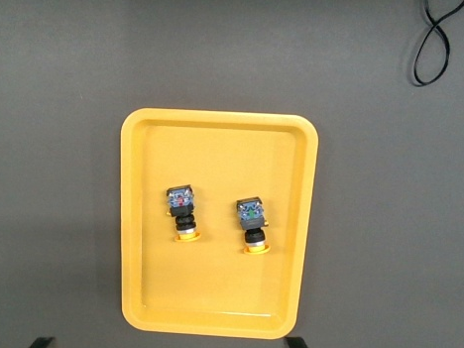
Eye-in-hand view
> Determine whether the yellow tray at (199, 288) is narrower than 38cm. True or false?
True
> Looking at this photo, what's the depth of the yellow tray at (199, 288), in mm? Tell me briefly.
The yellow tray at (199, 288) lies at roughly 600mm from the camera.
